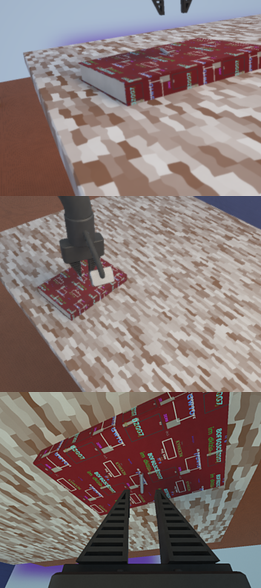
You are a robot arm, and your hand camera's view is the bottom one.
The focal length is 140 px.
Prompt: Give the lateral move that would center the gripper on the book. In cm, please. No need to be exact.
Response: Right: 1 cm.

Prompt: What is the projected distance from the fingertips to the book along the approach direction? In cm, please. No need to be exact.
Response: 6 cm.

